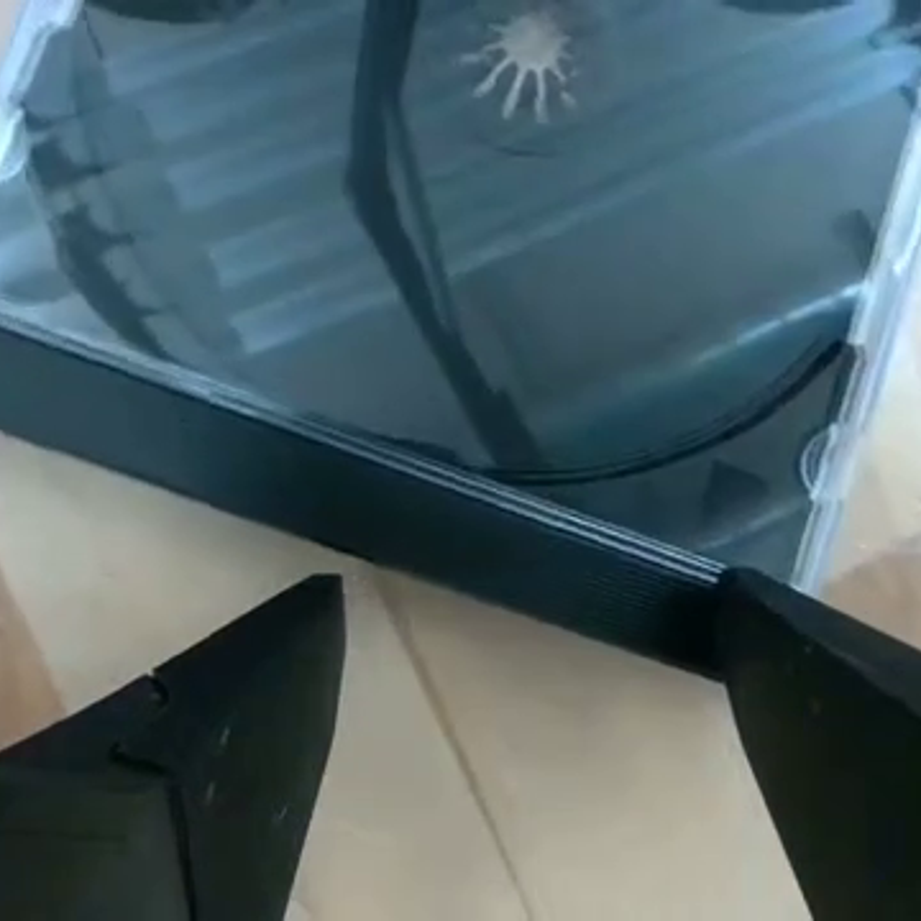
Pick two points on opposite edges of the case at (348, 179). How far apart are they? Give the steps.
True size ≈ 13.1 cm
Edges: (4, 70), (889, 351)
Size in pixels = √((889 - 4)² + (351 - 70)²) = 929 px
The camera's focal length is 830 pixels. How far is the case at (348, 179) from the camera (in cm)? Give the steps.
Distance = focal length · true size / size in pixels = 830 · 13.1 / 929 = 11.7 cm
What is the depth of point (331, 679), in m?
0.099
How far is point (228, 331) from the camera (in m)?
0.110
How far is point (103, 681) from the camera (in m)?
0.107
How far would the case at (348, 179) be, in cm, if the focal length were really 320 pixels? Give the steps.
Distance = focal length · true size / size in pixels = 320 · 13.1 / 929 = 4.5 cm
